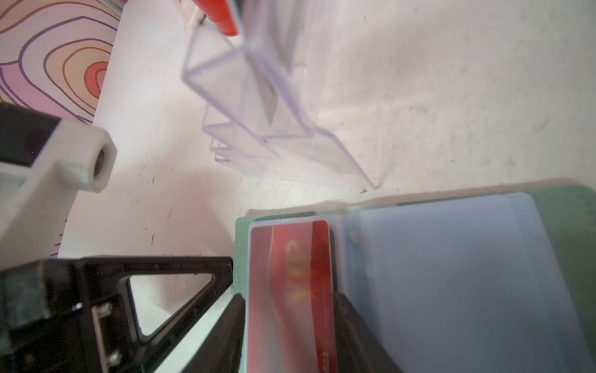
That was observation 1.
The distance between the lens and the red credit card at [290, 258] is 11.6cm.
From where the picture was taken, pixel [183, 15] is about 26.1cm away.
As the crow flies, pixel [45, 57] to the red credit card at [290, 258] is 63.2cm.
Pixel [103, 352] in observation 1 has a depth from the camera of 9.8cm.
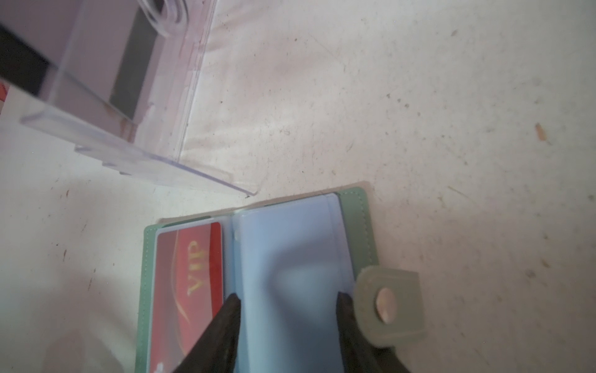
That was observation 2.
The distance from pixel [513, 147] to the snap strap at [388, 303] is 8.6cm.
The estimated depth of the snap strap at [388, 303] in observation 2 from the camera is 7.0cm.
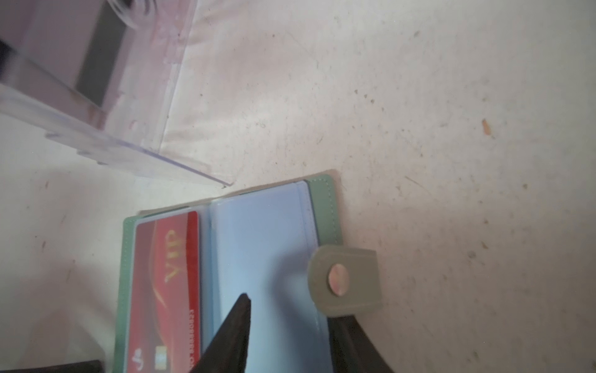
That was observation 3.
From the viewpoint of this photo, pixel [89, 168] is 20.2cm away.
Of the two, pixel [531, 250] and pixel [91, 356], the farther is pixel [91, 356].
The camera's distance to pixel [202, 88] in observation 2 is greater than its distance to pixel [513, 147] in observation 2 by 8.6cm.
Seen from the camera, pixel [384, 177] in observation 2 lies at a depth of 10.7cm.
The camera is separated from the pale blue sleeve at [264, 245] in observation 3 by 12.3cm.
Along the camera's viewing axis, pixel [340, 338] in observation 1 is 8.3cm out.
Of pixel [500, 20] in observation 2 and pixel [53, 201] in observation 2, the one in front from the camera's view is pixel [500, 20] in observation 2.
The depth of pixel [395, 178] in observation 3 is 10.5cm.
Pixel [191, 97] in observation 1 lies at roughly 23.0cm from the camera.
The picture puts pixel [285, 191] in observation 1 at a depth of 13.8cm.
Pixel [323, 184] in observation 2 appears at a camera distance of 11.9cm.
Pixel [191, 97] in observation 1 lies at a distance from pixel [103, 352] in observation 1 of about 21.2cm.
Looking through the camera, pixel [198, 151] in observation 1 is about 20.2cm away.
